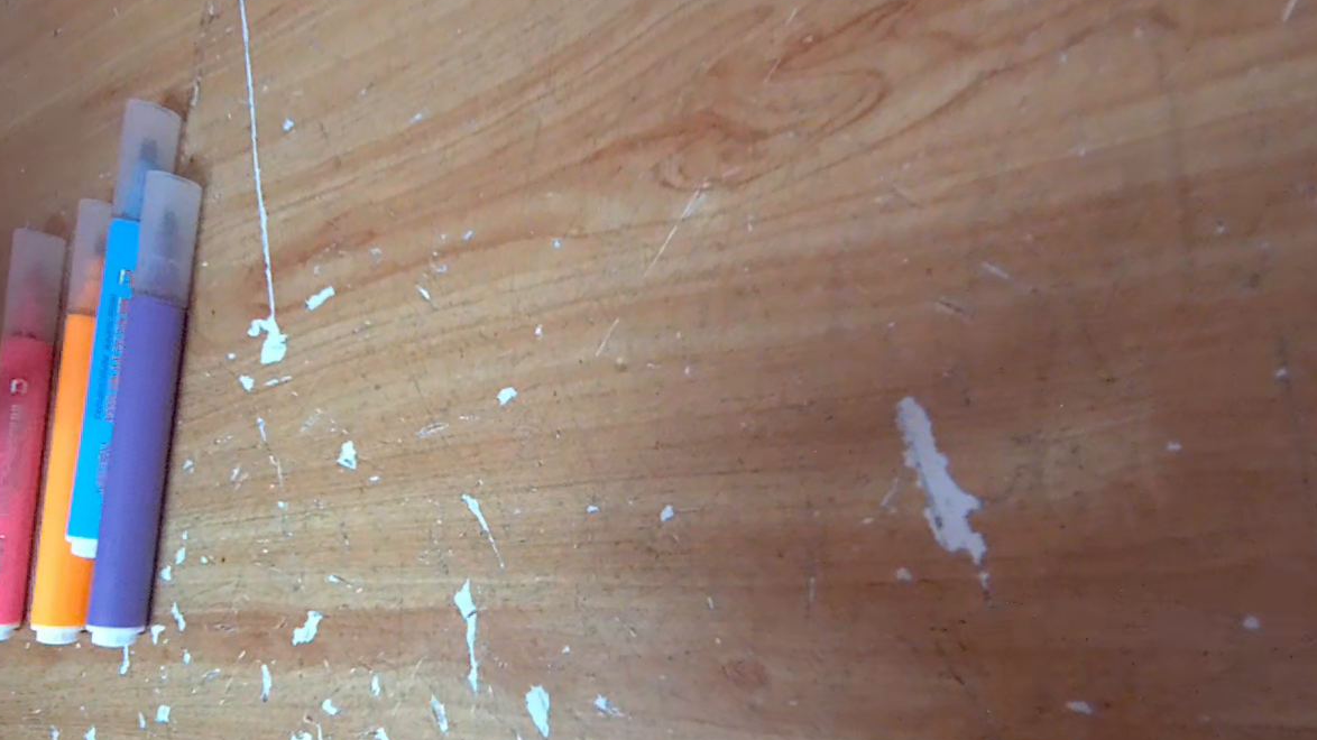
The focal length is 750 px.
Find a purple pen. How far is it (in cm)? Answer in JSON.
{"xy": [153, 310], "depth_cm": 22.8}
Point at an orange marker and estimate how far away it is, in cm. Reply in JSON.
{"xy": [63, 571], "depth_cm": 24.0}
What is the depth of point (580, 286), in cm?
16.8
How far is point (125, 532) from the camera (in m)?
0.227
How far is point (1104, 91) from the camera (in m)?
0.123
